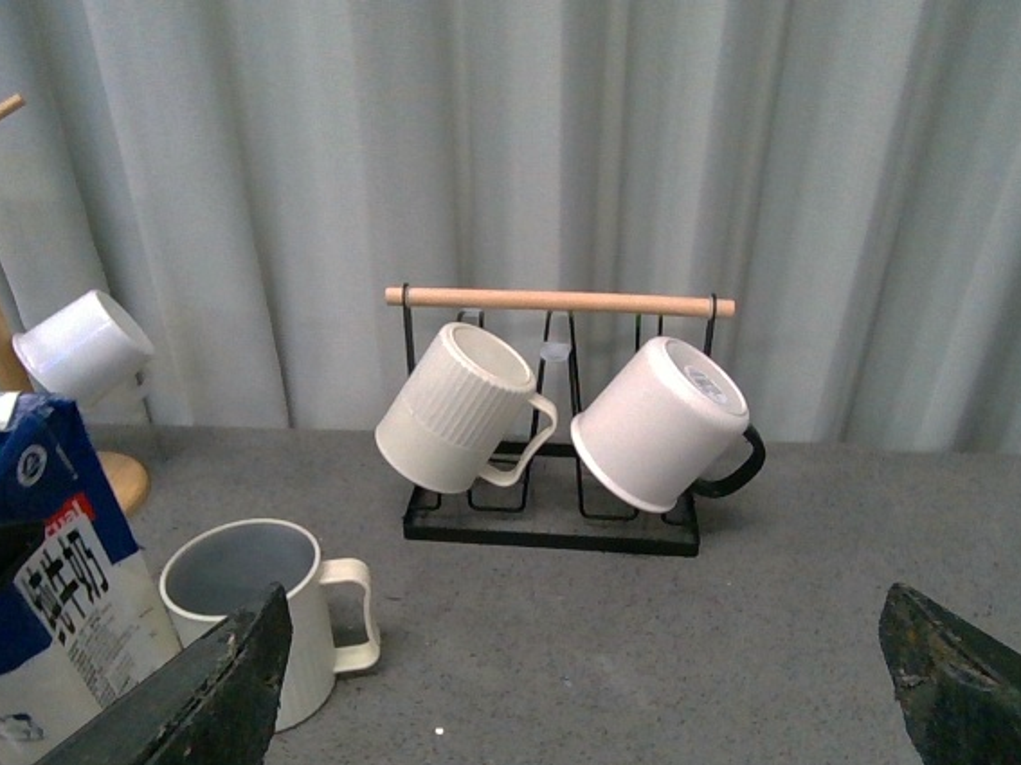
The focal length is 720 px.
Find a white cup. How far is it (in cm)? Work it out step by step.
Location: (85, 348)
Edges: (60, 310), (108, 391)
Span in pixels = √((108 − 60)² + (391 − 310)²) = 94 px
True span ≈ 6.7 cm
Depth = focal length × true span / span in pixels = 720 × 6.7 / 94 = 51.3 cm
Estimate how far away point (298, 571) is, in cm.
41.9
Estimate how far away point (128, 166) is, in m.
0.563
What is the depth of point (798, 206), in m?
0.603
